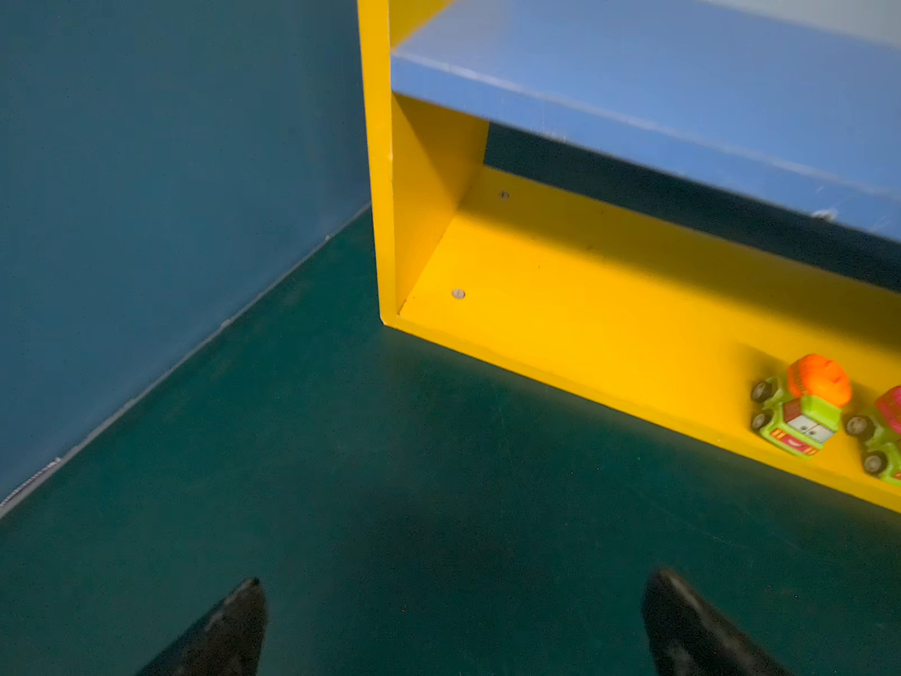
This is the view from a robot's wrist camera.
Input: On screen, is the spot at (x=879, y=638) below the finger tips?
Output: yes
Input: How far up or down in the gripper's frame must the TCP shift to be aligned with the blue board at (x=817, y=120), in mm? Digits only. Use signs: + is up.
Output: 101
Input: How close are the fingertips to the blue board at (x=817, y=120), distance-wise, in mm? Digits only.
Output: 198
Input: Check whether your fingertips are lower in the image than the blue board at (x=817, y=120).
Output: yes
